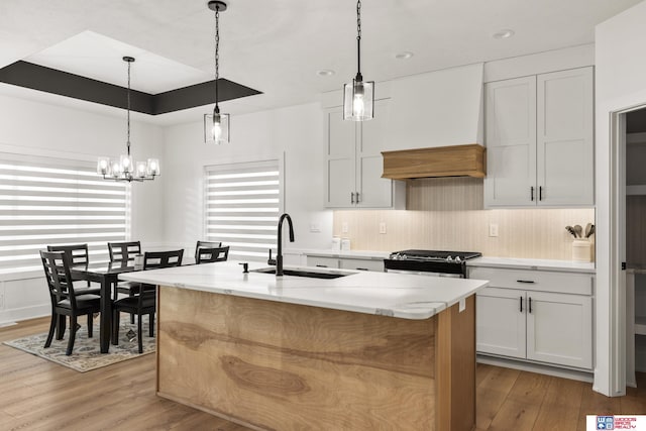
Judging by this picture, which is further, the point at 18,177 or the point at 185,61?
the point at 18,177

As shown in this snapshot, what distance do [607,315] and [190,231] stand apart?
5387 mm

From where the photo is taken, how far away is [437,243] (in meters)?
4.66

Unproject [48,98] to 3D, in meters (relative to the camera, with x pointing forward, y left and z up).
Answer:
(5.33, 3.26, 1.39)

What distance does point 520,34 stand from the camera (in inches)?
137

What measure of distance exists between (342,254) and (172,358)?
6.76ft

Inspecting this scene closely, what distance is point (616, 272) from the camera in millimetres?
3287

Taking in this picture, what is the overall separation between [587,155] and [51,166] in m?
6.00

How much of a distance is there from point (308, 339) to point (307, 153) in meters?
3.31

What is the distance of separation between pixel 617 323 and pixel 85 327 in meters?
5.18

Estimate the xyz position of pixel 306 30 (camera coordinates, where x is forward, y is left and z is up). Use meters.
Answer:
(3.41, 0.13, 1.40)

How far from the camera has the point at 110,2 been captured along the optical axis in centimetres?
294

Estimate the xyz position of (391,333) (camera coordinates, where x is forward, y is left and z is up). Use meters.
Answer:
(2.26, -0.34, -0.59)

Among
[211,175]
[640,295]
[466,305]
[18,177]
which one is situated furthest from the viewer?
[211,175]

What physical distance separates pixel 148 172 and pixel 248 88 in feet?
4.89

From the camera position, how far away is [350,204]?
4910mm

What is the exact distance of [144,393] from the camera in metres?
3.26

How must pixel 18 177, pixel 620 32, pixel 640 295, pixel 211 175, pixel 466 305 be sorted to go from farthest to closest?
pixel 211 175 > pixel 18 177 > pixel 640 295 > pixel 620 32 > pixel 466 305

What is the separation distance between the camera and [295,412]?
102 inches

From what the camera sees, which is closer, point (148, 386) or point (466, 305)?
point (466, 305)

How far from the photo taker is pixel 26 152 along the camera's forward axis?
17.7ft

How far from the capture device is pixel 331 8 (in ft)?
9.98

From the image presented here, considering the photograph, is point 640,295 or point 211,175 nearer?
point 640,295
